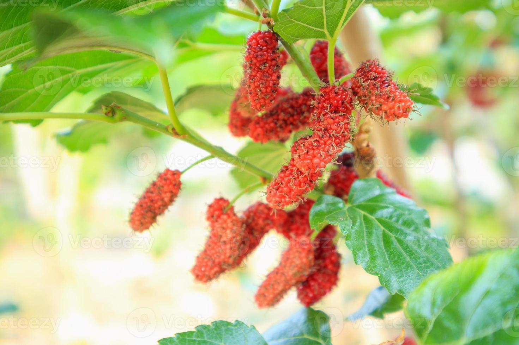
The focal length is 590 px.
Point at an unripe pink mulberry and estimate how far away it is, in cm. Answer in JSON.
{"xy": [219, 242], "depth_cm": 23.3}
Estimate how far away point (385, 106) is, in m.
0.196
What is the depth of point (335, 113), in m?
0.200
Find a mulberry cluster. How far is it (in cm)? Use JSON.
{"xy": [314, 147], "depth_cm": 19.8}
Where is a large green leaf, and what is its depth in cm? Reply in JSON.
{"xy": [384, 234], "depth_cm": 21.4}
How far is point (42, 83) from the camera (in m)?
0.240
